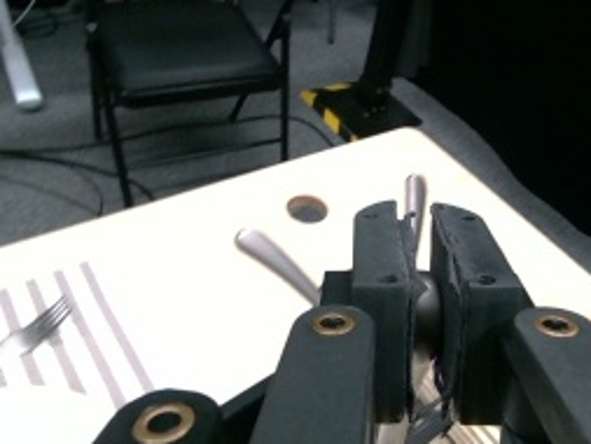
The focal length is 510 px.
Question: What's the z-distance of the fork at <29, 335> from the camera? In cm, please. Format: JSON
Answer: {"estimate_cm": 45.8}

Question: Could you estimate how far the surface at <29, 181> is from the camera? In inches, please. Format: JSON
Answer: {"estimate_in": 60.6}

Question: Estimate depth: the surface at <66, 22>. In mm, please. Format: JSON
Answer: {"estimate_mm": 2203}

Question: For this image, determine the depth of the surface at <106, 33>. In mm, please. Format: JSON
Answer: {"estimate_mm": 1252}

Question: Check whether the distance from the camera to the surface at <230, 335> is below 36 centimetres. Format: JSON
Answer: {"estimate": false}

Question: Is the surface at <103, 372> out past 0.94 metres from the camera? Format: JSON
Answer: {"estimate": false}

